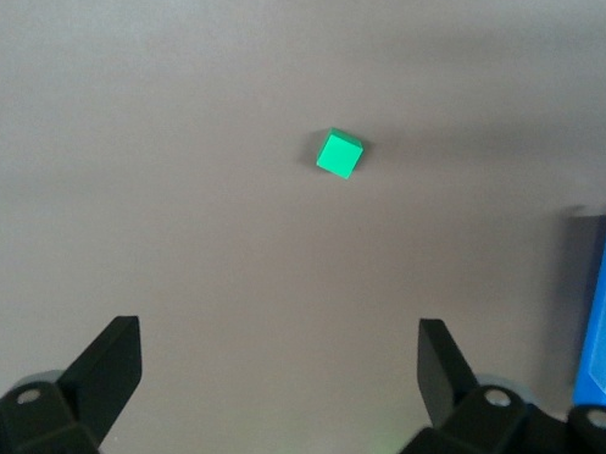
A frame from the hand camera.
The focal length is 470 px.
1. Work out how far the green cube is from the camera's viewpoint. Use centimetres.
About 47.1 centimeters
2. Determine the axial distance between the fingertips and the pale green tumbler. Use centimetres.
Not found
